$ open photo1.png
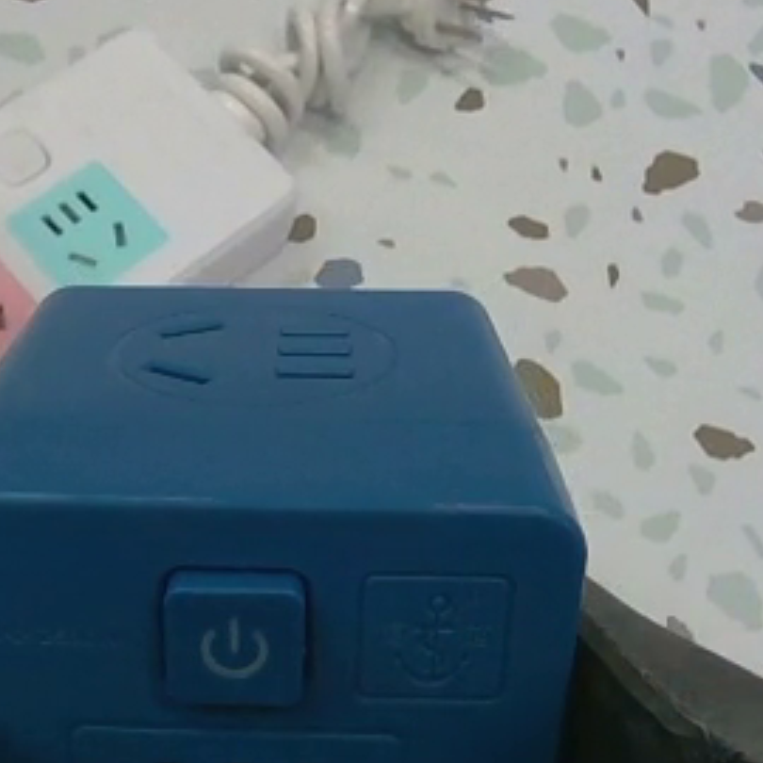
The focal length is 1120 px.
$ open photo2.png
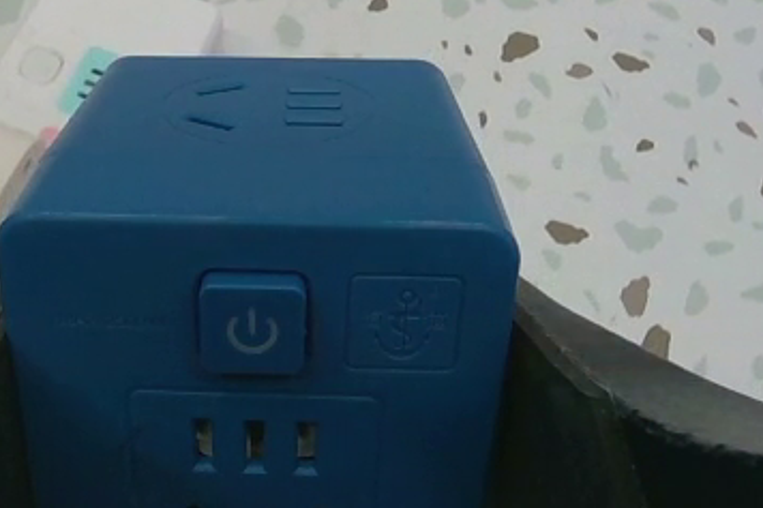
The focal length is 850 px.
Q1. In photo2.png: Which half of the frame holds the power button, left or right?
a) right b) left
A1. b

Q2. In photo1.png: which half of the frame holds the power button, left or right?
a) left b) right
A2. a

